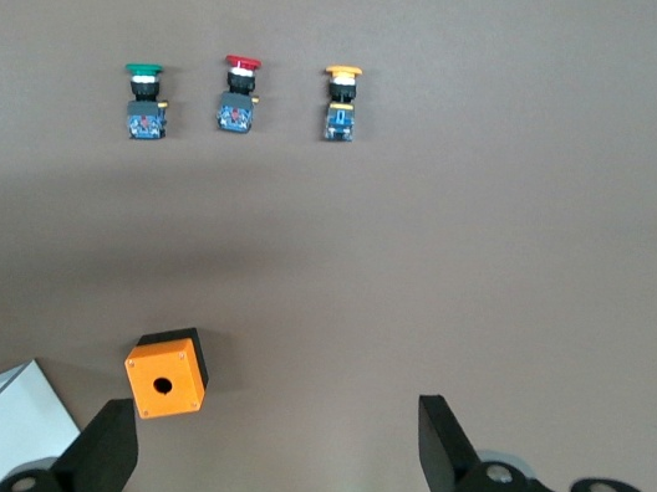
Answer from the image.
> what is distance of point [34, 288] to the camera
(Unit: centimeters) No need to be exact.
57 centimeters
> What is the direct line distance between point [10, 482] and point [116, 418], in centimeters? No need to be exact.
4 centimeters
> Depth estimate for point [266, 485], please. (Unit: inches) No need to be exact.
26 inches
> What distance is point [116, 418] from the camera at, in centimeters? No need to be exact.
14 centimeters
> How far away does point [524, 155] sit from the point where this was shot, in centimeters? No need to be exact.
57 centimeters
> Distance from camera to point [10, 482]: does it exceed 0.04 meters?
Yes
